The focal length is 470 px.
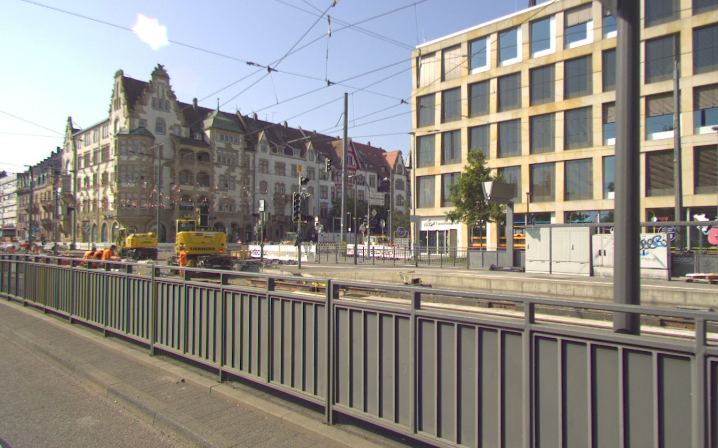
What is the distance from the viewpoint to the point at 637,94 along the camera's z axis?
2070 mm

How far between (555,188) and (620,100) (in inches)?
1392

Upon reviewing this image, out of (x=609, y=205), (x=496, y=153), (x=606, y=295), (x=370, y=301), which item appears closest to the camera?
(x=606, y=295)

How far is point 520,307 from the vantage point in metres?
10.8

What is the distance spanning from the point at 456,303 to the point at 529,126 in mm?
28392

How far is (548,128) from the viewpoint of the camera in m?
35.5

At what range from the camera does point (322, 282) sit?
65.0ft

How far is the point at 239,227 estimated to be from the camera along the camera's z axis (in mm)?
73888

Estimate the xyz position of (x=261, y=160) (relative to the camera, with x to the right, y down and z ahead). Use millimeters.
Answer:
(-16333, -10337, 79506)

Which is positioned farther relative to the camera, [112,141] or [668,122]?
[112,141]

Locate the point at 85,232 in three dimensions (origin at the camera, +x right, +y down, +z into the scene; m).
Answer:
(-42.51, 1.26, 74.93)

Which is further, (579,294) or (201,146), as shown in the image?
(201,146)

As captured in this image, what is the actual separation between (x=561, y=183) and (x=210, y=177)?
5201 centimetres

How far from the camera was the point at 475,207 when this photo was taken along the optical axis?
31.6 meters

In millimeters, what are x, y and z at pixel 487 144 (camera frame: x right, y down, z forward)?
(10898, -6525, 39080)

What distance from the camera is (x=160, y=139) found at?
67431mm

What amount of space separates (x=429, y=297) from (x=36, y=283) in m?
8.69

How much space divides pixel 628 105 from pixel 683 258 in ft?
50.1

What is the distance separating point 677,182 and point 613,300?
23.2 m

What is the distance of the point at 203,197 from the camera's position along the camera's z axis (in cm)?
6979

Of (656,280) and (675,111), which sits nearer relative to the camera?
(656,280)

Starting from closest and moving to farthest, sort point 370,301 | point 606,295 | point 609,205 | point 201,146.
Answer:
point 606,295
point 370,301
point 609,205
point 201,146

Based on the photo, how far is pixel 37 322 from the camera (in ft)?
25.1
